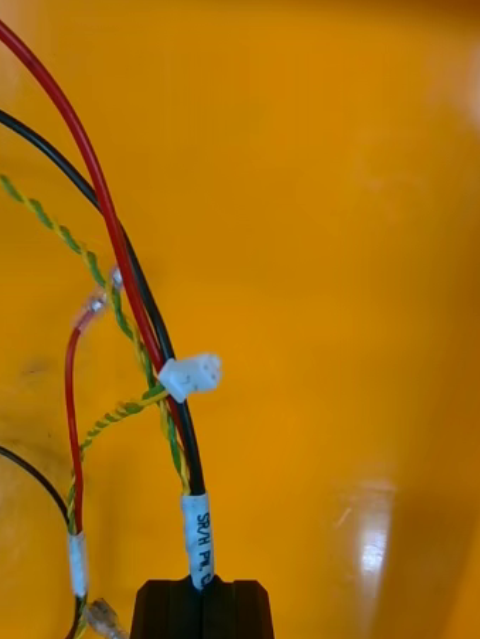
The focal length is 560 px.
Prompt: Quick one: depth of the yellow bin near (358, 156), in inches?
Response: 5.6 in

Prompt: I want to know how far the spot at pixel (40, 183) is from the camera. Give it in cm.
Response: 14.0 cm

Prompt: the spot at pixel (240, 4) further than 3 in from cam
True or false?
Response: true

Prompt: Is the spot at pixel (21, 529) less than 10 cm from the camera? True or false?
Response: false

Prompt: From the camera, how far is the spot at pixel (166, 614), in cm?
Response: 9.4 cm

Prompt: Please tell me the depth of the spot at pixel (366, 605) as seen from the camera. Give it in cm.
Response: 18.3 cm

